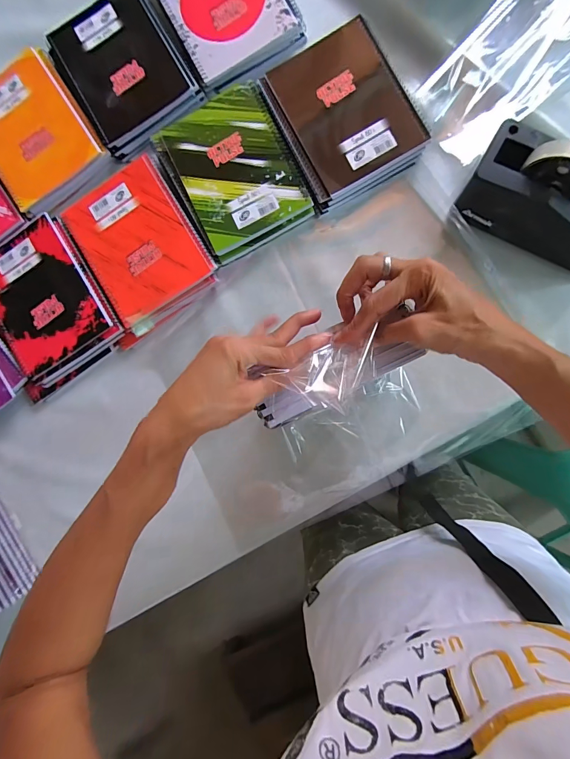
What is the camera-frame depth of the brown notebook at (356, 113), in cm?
47.3
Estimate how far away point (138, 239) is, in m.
0.483
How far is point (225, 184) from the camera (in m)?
0.478
